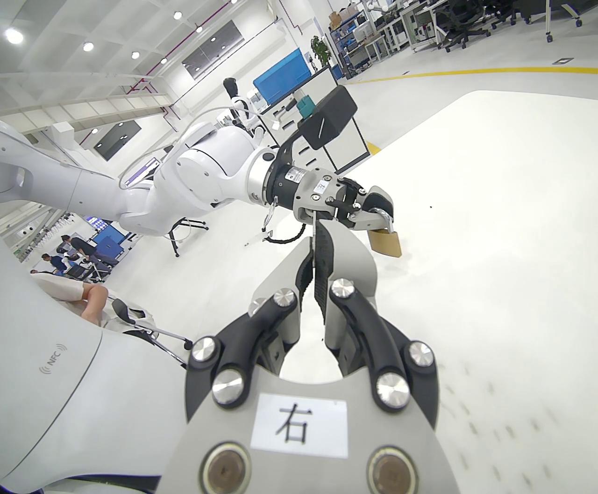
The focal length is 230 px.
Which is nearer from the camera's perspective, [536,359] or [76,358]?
[536,359]

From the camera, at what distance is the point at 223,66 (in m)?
4.95

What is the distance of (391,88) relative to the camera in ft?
10.88

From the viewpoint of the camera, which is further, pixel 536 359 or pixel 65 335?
pixel 65 335

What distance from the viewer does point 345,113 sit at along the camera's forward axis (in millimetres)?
215

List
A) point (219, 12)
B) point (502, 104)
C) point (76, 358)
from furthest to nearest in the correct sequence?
point (219, 12)
point (502, 104)
point (76, 358)

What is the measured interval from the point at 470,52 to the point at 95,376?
4167 mm

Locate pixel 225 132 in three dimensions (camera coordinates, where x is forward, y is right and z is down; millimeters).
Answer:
(301, -106, -146)

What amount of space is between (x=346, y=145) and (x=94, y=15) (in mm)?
4193

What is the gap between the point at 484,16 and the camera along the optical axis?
280.2cm

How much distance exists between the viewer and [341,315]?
8.2cm

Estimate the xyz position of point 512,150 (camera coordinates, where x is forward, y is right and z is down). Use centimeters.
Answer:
(31.2, 30.6, -12.9)

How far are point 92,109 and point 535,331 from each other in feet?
20.98

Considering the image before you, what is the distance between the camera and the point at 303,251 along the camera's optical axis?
0.11 m

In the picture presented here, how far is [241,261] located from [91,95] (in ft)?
17.27

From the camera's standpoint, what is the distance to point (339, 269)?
100 mm

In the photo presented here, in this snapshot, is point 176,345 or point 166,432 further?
point 176,345

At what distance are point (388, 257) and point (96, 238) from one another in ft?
18.17

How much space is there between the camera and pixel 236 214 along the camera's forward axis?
327.3 centimetres

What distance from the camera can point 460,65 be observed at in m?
2.51

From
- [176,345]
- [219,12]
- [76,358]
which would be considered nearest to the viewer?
[76,358]

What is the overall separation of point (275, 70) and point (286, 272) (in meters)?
2.20

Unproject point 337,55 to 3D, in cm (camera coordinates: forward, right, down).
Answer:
(459.6, 71.2, -387.6)
